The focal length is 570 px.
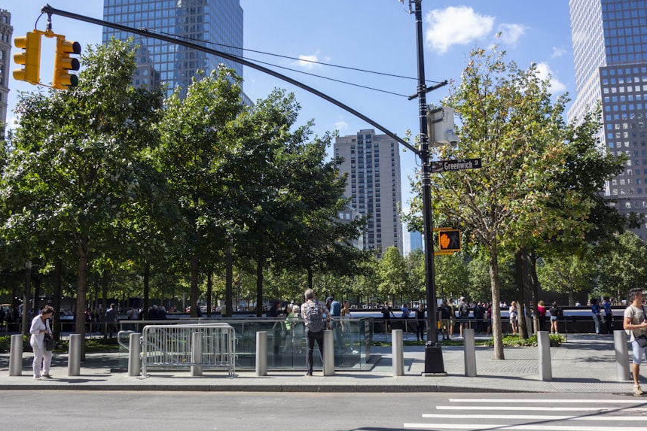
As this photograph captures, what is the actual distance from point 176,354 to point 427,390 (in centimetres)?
619

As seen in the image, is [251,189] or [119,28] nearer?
[119,28]

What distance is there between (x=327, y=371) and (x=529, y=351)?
8395 mm

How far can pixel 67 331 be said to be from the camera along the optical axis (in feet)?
123

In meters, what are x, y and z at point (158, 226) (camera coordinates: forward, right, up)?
(18.75, -5.43, -0.37)

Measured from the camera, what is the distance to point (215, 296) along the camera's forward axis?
240ft

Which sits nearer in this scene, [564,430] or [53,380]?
[564,430]

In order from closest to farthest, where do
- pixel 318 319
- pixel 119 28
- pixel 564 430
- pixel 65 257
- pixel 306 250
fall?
pixel 564 430 < pixel 119 28 < pixel 318 319 < pixel 65 257 < pixel 306 250

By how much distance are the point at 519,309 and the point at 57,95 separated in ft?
59.8

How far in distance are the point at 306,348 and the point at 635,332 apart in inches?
293

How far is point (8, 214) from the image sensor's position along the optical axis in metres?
18.2

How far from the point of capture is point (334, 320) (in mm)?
14179

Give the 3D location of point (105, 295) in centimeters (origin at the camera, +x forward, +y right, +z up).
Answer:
(4133, -1582, -585)

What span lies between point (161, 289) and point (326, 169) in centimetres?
3008

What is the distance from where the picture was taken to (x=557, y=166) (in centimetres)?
1602

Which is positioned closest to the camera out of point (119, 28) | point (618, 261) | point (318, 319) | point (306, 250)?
point (119, 28)

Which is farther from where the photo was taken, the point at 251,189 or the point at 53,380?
the point at 251,189

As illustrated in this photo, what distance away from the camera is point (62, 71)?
30.8 ft

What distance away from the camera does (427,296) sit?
1272 cm

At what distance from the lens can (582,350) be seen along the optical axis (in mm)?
18386

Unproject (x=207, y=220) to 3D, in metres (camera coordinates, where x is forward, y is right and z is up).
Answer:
(20.42, -4.16, -0.16)

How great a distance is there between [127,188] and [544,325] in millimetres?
19729

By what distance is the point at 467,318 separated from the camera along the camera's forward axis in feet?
94.8
